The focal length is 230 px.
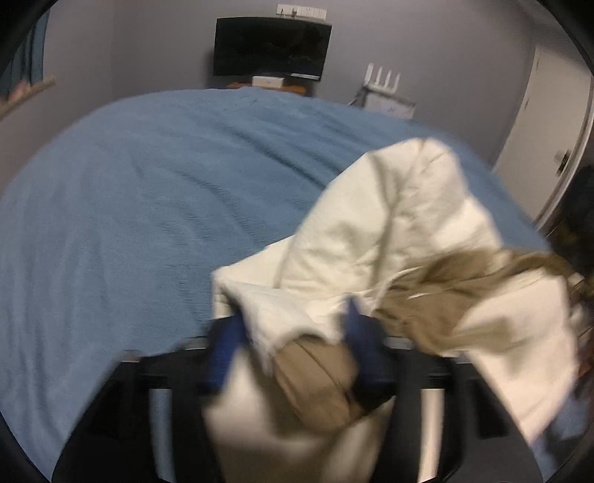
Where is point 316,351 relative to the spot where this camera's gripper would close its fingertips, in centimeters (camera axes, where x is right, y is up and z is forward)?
(0.9, -1.2, -3.8)

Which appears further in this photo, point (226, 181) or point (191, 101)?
point (191, 101)

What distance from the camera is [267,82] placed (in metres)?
1.080

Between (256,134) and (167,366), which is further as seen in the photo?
(256,134)

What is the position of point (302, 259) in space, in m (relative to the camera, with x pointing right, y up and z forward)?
(0.004, -0.011, 0.175)

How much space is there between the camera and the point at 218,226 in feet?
0.830

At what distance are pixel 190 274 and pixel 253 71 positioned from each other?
1450 mm

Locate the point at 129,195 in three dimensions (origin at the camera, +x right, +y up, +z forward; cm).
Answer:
(-23.9, 6.9, 25.6)

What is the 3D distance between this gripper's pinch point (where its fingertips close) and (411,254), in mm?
97

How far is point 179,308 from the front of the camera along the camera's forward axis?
18.2 cm

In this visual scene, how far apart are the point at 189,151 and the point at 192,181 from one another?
93 millimetres

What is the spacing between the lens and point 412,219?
16.8 centimetres

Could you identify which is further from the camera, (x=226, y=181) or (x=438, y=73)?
(x=438, y=73)

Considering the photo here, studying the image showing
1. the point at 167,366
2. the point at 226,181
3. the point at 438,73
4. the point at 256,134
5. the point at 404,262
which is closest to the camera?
the point at 167,366

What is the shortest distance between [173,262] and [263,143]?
10.71 inches

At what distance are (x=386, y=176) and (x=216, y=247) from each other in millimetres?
186

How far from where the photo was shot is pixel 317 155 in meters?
0.378

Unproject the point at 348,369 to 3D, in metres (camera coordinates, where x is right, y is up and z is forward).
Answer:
(0.022, -0.052, 0.084)

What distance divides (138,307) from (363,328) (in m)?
0.196

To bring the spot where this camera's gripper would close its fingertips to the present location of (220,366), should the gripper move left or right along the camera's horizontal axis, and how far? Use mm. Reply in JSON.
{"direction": "left", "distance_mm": 27}

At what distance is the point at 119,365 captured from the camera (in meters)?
0.056

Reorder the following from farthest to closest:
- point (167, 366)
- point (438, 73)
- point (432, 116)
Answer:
point (432, 116) → point (438, 73) → point (167, 366)

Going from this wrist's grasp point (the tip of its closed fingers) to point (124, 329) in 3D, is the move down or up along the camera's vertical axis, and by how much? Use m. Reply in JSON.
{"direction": "down", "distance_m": 0.043}

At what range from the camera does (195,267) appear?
8.42 inches

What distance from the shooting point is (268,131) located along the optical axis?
41.8 centimetres

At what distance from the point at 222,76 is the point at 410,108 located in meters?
1.304

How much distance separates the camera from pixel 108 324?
0.150 m
